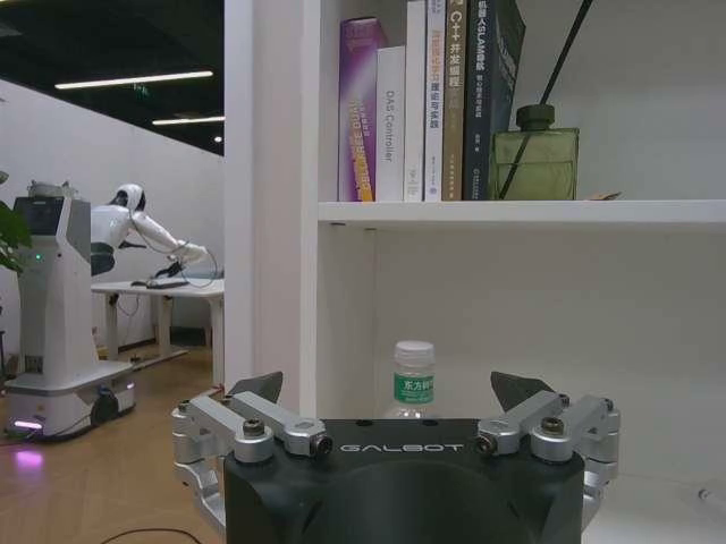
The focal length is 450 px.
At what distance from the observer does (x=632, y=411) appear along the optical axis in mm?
584

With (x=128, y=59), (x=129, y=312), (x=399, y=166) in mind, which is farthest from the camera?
(x=128, y=59)

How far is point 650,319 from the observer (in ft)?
1.872

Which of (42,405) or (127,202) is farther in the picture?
(127,202)

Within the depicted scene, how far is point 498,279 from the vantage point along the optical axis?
61.7cm

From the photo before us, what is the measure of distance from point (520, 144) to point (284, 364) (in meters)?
0.480

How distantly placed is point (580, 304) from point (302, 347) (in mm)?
383

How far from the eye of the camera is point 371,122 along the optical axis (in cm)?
47.2

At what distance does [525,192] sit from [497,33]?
165 millimetres

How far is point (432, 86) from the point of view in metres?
0.446

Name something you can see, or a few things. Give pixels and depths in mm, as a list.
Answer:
- green-labelled bottle (414, 380): 437 mm

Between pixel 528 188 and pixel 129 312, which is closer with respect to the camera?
pixel 528 188

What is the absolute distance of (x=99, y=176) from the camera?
12.632 feet

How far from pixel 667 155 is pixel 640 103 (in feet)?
0.245

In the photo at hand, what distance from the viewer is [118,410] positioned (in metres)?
2.528

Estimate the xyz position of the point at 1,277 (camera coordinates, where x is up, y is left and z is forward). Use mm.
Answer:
(-2, 2465, 3003)

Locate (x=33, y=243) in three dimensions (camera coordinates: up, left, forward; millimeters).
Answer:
(169, 1649, 2201)

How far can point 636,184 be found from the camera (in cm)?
56.6
